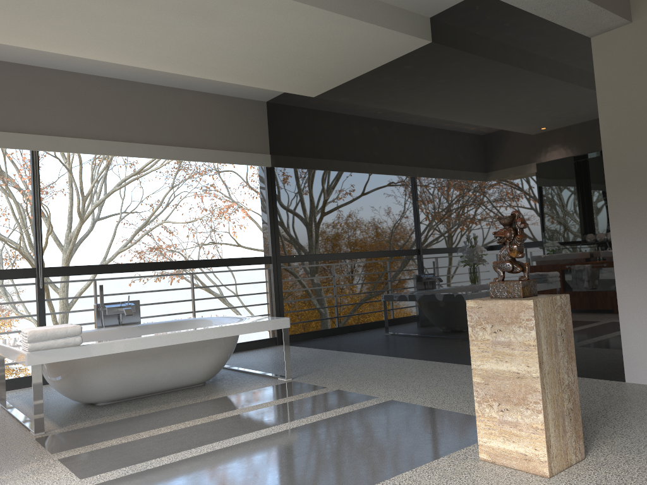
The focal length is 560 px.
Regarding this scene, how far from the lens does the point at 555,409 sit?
7.41 ft

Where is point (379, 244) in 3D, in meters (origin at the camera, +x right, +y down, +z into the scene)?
(0.54, 0.08, 5.44)

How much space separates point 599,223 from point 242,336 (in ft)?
18.6

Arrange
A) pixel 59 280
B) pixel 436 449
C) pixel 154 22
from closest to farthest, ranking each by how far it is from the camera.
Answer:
pixel 436 449
pixel 154 22
pixel 59 280

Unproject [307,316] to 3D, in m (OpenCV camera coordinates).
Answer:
(-0.18, 0.90, 6.37)

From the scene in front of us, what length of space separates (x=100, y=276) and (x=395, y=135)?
13.6ft

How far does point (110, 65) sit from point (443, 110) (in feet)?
10.6

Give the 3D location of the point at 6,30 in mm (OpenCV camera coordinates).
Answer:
(-2324, -1510, 4100)

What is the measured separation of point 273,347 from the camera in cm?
661

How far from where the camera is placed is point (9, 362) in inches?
248

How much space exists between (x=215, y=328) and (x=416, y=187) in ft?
7.15

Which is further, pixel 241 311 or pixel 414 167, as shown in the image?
pixel 241 311

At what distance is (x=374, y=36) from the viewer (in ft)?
15.4

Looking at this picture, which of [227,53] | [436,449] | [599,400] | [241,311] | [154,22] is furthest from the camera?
[241,311]

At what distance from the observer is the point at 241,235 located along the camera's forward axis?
8657 millimetres

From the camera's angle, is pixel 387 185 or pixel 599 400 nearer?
pixel 599 400

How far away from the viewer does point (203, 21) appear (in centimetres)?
418

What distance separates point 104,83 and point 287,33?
7.57 ft

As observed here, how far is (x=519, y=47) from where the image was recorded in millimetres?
4222

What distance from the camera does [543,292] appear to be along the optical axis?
4.11 meters

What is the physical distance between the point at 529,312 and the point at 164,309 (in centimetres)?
605

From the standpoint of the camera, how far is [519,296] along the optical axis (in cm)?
237
